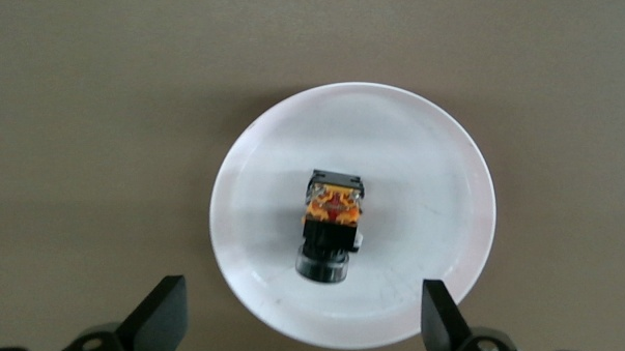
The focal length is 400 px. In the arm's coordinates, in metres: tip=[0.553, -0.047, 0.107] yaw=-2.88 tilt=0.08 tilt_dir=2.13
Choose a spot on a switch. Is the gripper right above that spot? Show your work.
Switch: pixel (332, 228)
Where the gripper would land: (312, 214)
Gap right in the image ≈ 0.012 m
Gap up in the image ≈ -0.009 m
Image right, in the arm's axes = (cos(yaw), sin(yaw)) = (cos(-2.88), sin(-2.88)) = (-0.966, -0.259)
Image up, in the arm's axes = (-sin(yaw), cos(yaw)) = (0.259, -0.966)
Move = gap right * image right + gap up * image up = 0.012 * (-0.966, -0.259) + (-0.009) * (0.259, -0.966) = (-0.014, 0.006) m
Goal = tip + move = (0.553, -0.047) + (-0.014, 0.006) = (0.539, -0.041) m
Length of the move = sqrt((-0.014)^2 + 0.006^2) = 0.015 m
Lined up (within 0.02 m)? 0.015 < 0.02, so yes
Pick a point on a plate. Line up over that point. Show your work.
Plate: pixel (435, 162)
Where the gripper would land: (312, 214)
Gap right in the image ≈ 0.081 m
Gap up in the image ≈ 0.026 m
Image right, in the arm's axes = (cos(yaw), sin(yaw)) = (cos(-2.88), sin(-2.88)) = (-0.966, -0.259)
Image up, in the arm's axes = (-sin(yaw), cos(yaw)) = (0.259, -0.966)
Move = gap right * image right + gap up * image up = 0.081 * (-0.966, -0.259) + 0.026 * (0.259, -0.966) = (-0.072, -0.046) m
Goal = tip + move = (0.553, -0.047) + (-0.072, -0.046) = (0.481, -0.093) m
Length of the move = sqrt((-0.072)^2 + (-0.046)^2) = 0.085 m
Lined up before moving (within 0.02 m)? 0.085 >= 0.02, so no
